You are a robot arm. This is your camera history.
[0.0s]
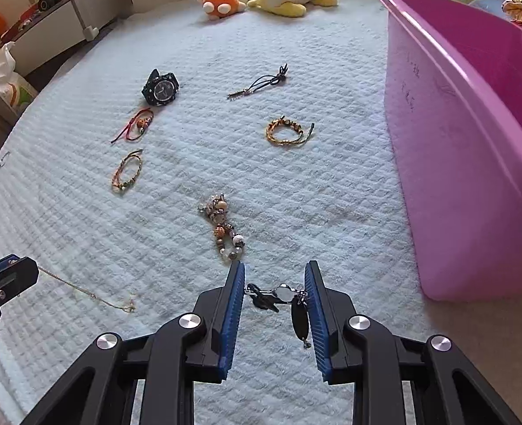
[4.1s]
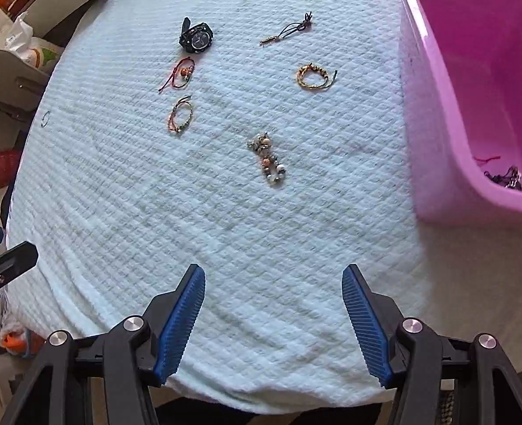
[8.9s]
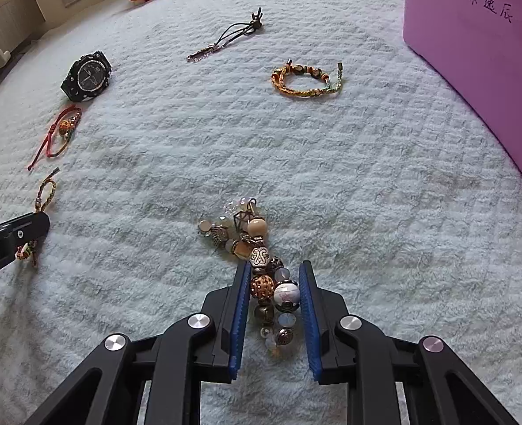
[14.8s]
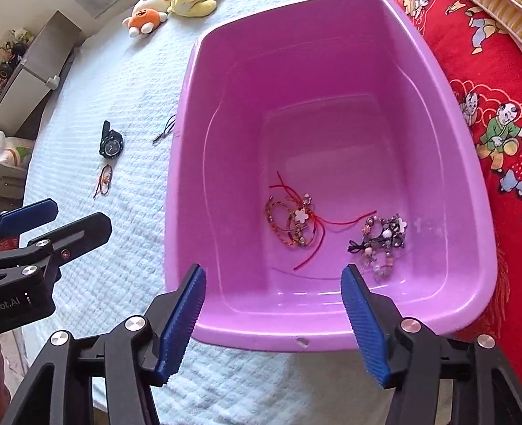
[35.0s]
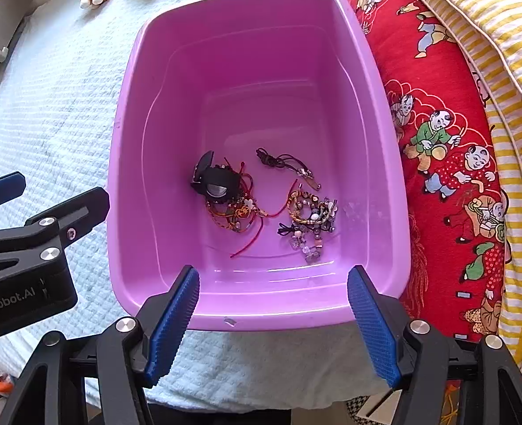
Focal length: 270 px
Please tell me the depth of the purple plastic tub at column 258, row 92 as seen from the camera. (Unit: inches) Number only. 16.5
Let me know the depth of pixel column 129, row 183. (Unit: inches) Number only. 9.7
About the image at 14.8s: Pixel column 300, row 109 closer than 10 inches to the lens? No
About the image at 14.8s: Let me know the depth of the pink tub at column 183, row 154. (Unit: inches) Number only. 9.8
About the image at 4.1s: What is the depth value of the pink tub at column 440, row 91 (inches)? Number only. 5.9
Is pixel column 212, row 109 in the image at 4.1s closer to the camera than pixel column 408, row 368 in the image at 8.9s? No
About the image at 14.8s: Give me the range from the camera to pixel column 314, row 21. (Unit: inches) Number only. 10.9
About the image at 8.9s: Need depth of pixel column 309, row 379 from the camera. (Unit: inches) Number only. 4.1
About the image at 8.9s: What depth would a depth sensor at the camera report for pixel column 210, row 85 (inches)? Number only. 8.6
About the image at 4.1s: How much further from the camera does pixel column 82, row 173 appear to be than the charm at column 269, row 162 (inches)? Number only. 4.3
